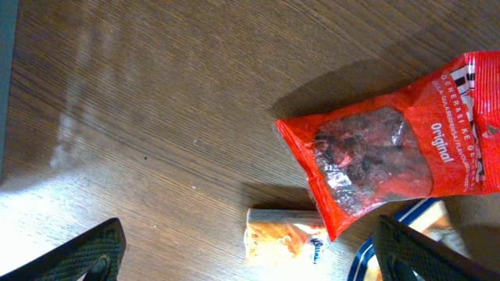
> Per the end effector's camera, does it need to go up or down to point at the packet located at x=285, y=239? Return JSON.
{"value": "down"}
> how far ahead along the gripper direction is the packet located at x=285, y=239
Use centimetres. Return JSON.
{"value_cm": 9.1}
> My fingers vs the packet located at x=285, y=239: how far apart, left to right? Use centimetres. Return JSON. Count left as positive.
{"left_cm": -3.2}
